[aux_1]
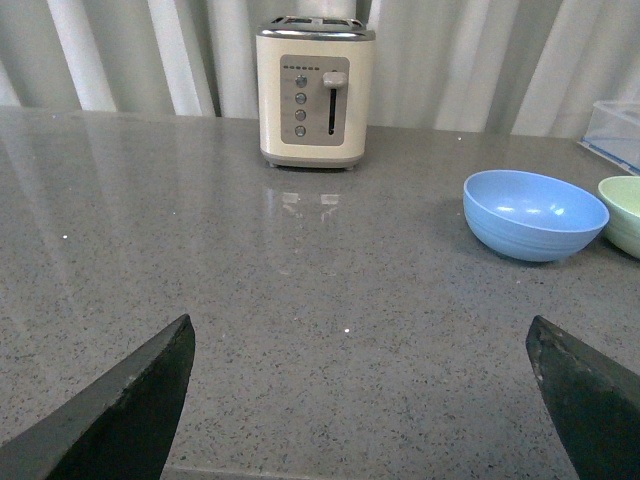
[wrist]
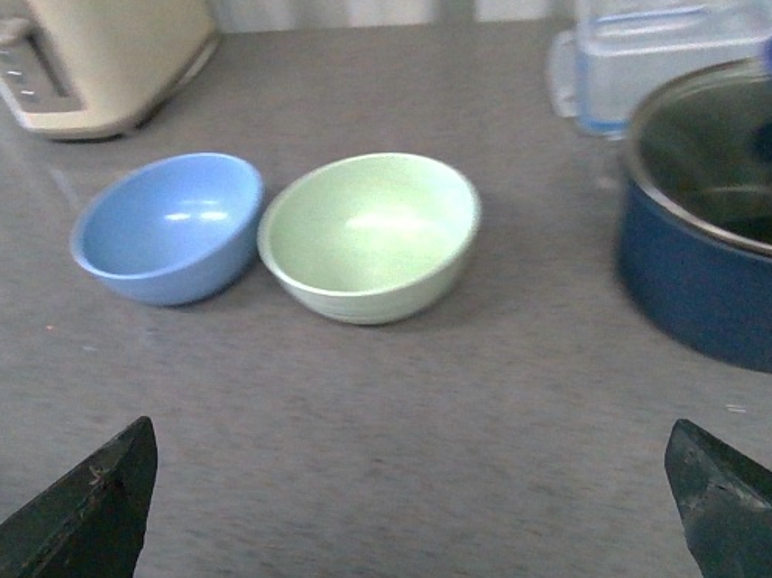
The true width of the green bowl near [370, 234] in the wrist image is 12.8cm.
